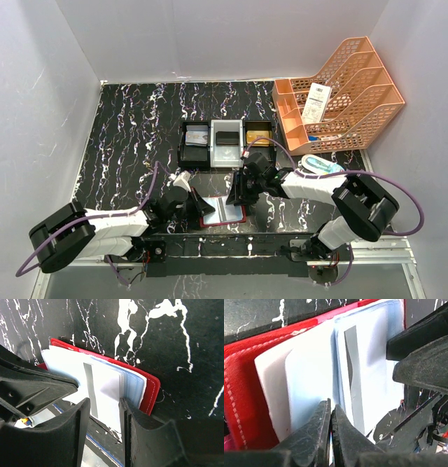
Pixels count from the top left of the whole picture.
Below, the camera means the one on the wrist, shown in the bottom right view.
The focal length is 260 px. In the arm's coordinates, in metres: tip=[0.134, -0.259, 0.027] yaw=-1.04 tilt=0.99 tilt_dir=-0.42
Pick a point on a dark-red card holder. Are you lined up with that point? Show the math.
Dark-red card holder: pixel (237, 391)
Going straight down, the gripper lands at: (312, 402)
Gap right in the image ≈ -0.050 m
Gap up in the image ≈ 0.026 m
Image right, in the arm's axes = (cos(yaw), sin(yaw)) = (cos(-1.04), sin(-1.04)) = (0.506, -0.862)
Image up, in the arm's axes = (-sin(yaw), cos(yaw)) = (0.862, 0.506)
Move = gap right × image right + gap up × image up = -0.050 × (0.506, -0.862) + 0.026 × (0.862, 0.506) = (-0.003, 0.056) m
New position = tip + move = (0.134, -0.259) + (-0.003, 0.056) = (0.131, -0.203) m
Distance to move = √((-0.003)² + 0.056²) = 0.056 m
Lined up (within 0.02 m)? 0.056 ≥ 0.02, so no
